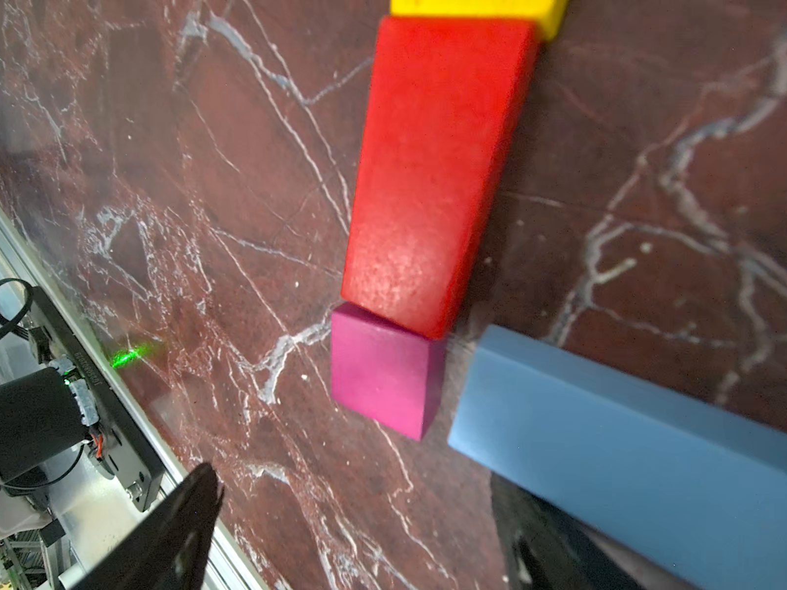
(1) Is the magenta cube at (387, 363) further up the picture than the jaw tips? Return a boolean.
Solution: True
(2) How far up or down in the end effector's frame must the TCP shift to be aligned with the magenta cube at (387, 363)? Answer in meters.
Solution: 0.032 up
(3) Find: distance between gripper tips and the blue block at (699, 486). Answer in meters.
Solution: 0.073
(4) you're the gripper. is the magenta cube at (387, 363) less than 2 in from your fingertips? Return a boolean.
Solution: True
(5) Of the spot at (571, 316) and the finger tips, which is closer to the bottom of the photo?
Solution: The finger tips
